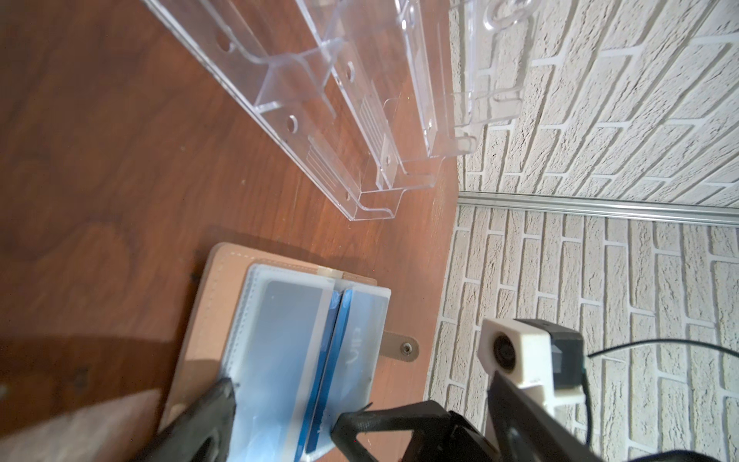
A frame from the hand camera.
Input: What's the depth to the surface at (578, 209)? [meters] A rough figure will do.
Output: 0.71 meters
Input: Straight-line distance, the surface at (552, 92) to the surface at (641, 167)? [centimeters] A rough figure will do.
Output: 30 centimeters
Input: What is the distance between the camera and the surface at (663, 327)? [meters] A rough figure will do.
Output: 0.59 meters
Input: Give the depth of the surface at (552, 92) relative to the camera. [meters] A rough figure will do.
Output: 0.46 meters
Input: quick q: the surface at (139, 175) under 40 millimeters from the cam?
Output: no
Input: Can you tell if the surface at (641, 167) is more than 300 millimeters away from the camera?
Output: yes
